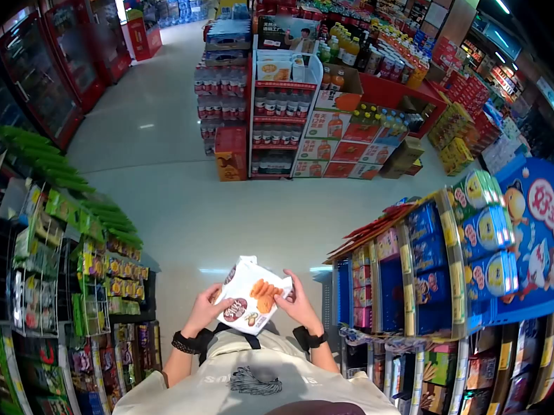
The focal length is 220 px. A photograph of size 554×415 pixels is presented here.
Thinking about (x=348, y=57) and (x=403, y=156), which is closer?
(x=348, y=57)

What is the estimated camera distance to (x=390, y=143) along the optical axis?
157.0cm

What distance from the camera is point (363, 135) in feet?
4.814

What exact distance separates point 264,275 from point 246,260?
0.173ft

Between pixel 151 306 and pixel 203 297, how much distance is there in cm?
117.8

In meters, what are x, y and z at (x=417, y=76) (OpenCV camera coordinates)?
(1.045, -0.983, 1.133)

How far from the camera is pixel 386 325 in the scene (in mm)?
692

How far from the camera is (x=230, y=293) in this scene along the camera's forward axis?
447 millimetres

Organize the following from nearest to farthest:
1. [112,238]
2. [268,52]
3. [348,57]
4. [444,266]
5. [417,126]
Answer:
[444,266], [112,238], [268,52], [348,57], [417,126]

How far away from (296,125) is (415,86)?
1059 millimetres

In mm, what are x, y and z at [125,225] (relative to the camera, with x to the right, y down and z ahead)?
(-635, 68, 742)

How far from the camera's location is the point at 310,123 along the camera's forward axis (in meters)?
1.313

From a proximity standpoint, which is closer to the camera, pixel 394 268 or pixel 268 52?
pixel 394 268

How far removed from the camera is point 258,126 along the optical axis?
1.324 meters

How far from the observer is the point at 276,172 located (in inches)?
69.01

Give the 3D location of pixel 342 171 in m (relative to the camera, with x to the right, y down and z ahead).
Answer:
(0.586, -0.326, 1.861)

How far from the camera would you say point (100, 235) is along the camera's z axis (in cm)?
59.2

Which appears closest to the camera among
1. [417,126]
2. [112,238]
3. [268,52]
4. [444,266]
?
[444,266]

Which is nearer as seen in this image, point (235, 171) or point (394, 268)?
point (394, 268)

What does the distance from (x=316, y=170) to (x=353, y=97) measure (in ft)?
2.568

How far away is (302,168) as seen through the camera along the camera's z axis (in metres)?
1.759

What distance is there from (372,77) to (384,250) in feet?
3.999

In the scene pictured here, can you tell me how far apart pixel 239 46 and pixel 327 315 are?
1897 mm
